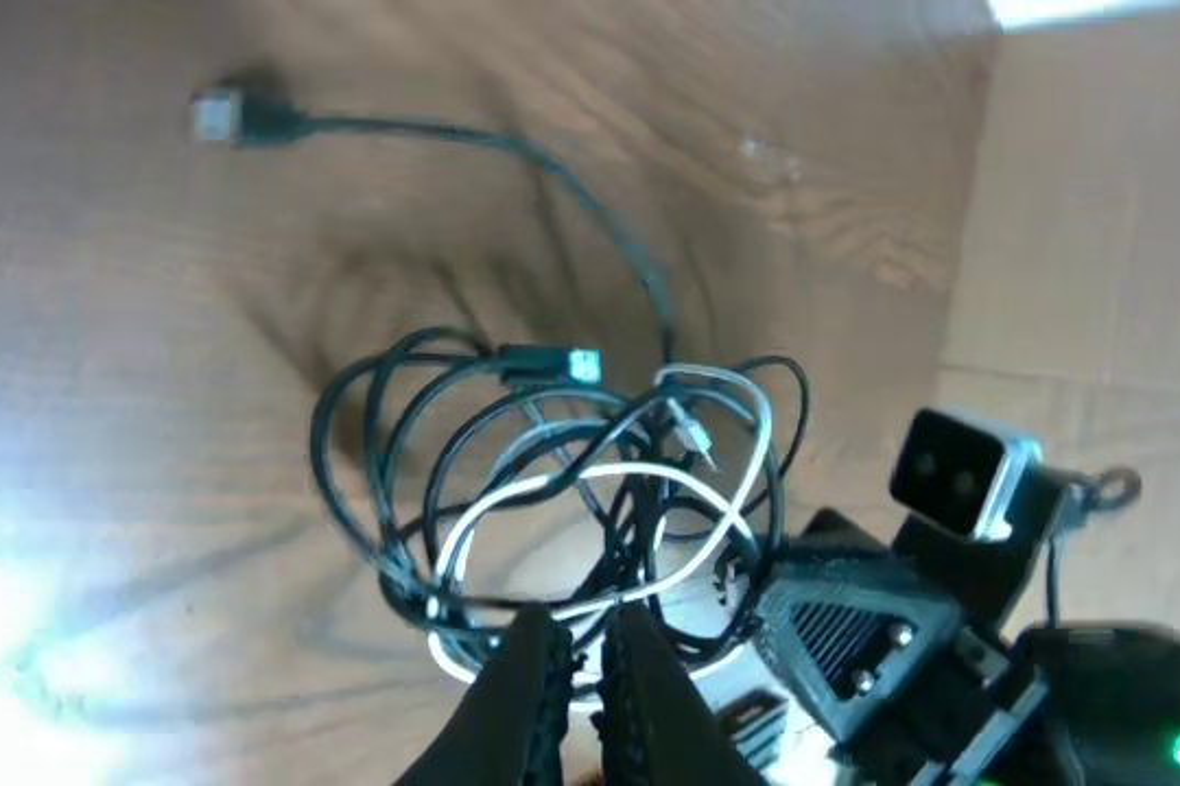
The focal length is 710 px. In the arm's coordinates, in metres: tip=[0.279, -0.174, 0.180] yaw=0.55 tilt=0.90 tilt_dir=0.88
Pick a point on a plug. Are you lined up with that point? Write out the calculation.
Plug: at (241, 118)
Going straight down, the gripper lands at: (103, 418)
Error right in the picture ≈ 0.048 m
Error up in the picture ≈ 0.094 m
Picture right, in the arm's axes = (cos(yaw), sin(yaw)) = (cos(0.55), sin(0.55)) = (0.853, 0.523)
Picture up, in the arm's axes = (-sin(yaw), cos(yaw)) = (-0.523, 0.853)
Move = error right × picture right + error up × picture up = 0.048 × (0.853, 0.523) + 0.094 × (-0.523, 0.853) = (-0.008, 0.105) m
New position = tip + move = (0.279, -0.174) + (-0.008, 0.105) = (0.271, -0.069) m
Distance to move = √((-0.008)² + 0.105²) = 0.105 m
Lined up (within 0.02 m)? 0.105 ≥ 0.02, so no
